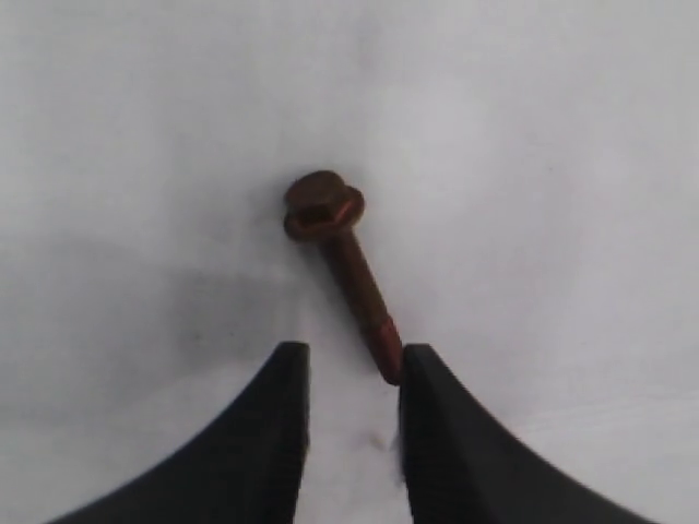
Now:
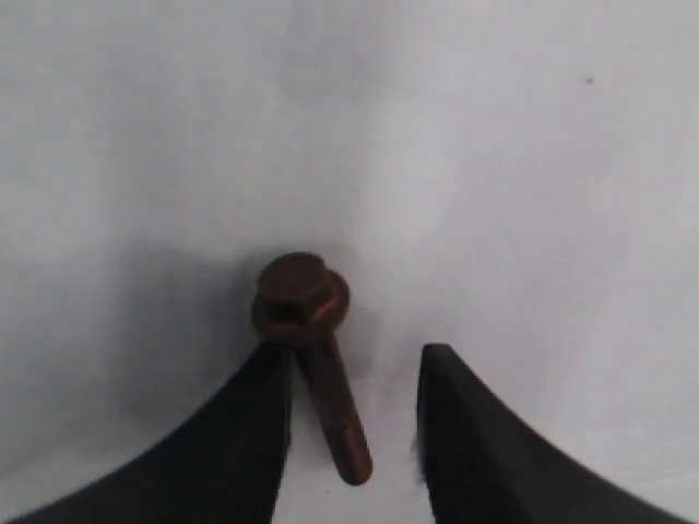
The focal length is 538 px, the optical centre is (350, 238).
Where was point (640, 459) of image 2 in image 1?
[678, 363]
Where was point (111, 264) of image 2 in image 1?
[192, 159]
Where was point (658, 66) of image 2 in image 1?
out of view
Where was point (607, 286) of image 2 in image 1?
[630, 180]
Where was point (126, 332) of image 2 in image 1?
[205, 223]
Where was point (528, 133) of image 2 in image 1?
[544, 28]
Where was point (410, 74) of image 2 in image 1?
out of view
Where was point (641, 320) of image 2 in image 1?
[666, 215]
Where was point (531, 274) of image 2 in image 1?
[557, 168]
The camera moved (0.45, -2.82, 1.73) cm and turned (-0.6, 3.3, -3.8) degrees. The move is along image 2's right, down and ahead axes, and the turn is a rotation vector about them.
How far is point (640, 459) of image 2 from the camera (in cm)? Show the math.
Same point in image 1: (678, 363)
Lens distortion: small
Corrected for the turn = (678, 363) rotated by (0.6, -3.3, 3.8) degrees = (628, 373)
Disparity in y = 373 - 459 = -86 px
Pixels from centre = 373 - 238 = 135 px
Depth = (focal length * move down - pixels from centre * move ahead) / disparity = (538 * (-2.82) - 135 * 1.73) / (-86) = (-1517.16 - 233.55) / (-86) = -1750.71 / (-86) = 20.4 cm
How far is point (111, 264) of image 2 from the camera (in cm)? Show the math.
Same point in image 1: (192, 159)
Lens distortion: small
Corrected for the turn = (192, 159) rotated by (0.6, -3.3, 3.8) degrees = (163, 140)
Disparity in y = 140 - 264 = -124 px
Pixels from centre = 140 - 238 = -98 px
Depth = (focal length * move down - pixels from centre * move ahead) / disparity = (538 * (-2.82) - (-98) * 1.73) / (-124) = (-1517.16 - (-169.54)) / (-124) = -1347.62 / (-124) = 10.9 cm
